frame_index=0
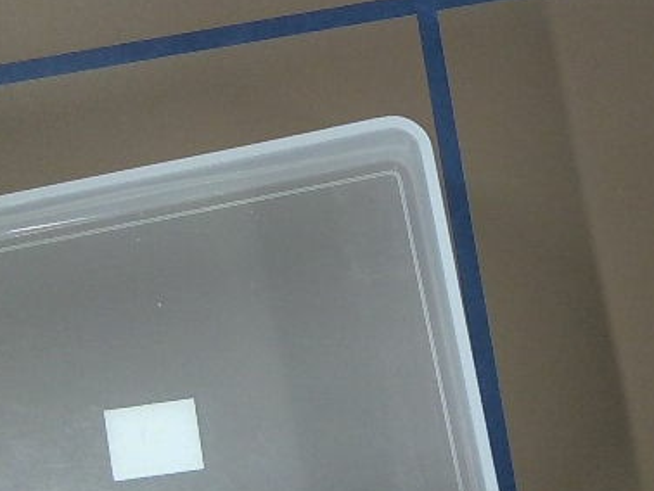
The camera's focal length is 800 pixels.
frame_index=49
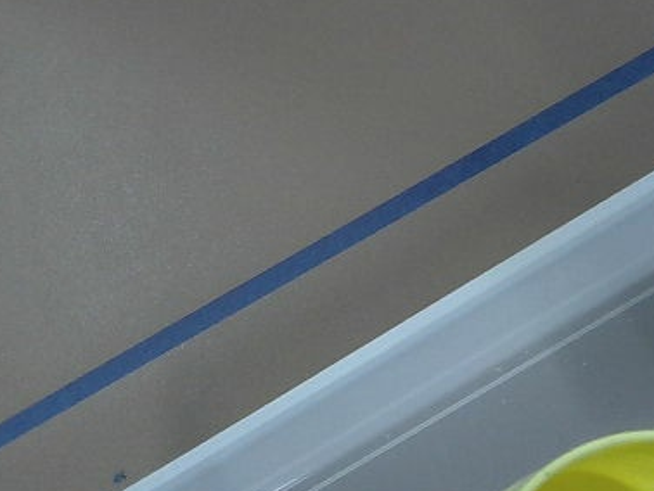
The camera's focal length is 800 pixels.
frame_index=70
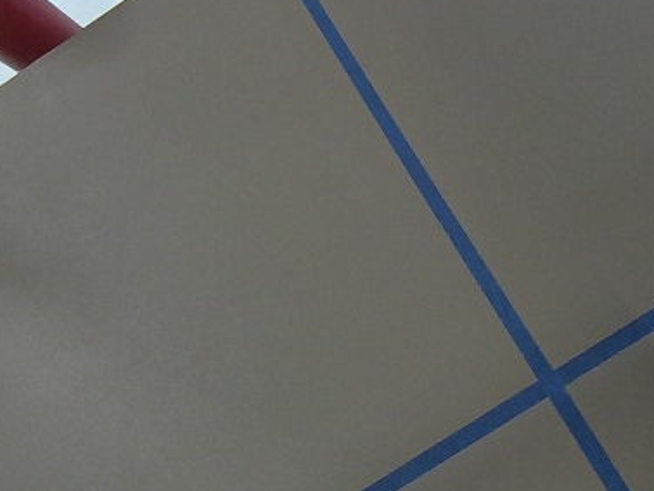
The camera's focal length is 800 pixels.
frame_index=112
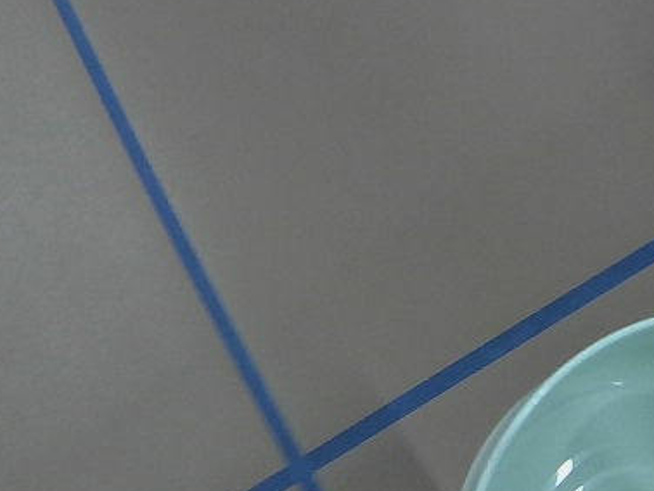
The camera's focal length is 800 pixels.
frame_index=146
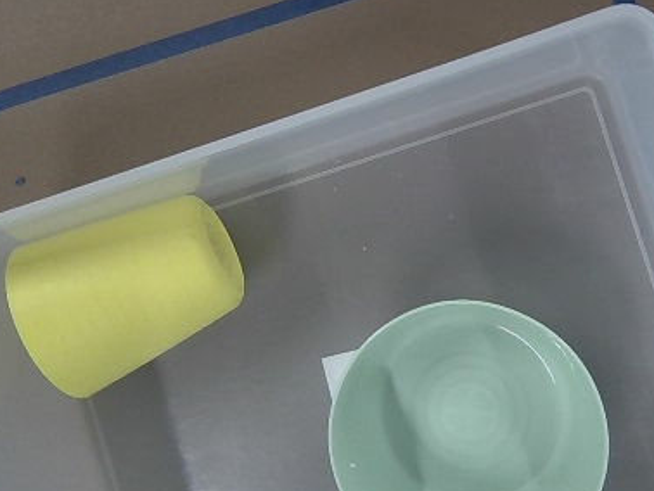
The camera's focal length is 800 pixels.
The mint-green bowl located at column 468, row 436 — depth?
approximately 0.39 metres
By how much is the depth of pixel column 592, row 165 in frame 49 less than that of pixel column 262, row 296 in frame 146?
0.09 metres
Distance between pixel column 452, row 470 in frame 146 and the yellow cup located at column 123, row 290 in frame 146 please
approximately 0.18 metres
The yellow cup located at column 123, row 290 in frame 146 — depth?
approximately 0.35 metres
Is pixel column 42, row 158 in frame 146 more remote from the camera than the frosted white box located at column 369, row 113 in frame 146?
yes
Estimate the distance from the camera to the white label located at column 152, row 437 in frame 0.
approximately 0.41 metres
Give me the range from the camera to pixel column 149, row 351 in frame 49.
approximately 0.37 metres
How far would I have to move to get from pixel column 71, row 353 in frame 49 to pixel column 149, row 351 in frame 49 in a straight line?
approximately 0.04 metres
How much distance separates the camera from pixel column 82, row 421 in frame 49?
approximately 0.37 metres
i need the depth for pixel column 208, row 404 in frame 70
approximately 0.50 metres
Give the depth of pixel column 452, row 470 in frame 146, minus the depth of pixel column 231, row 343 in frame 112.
-0.06 metres
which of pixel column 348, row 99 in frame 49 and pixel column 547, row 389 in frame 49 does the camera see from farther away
pixel column 348, row 99 in frame 49
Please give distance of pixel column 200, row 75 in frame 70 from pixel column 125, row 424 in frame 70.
approximately 0.24 metres
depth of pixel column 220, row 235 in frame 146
approximately 0.38 metres
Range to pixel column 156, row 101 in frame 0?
approximately 0.40 metres
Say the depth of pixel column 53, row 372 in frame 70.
approximately 0.55 metres
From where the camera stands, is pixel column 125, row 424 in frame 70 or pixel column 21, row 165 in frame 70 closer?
pixel column 125, row 424 in frame 70
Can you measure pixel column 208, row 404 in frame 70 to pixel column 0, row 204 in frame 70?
approximately 0.23 metres
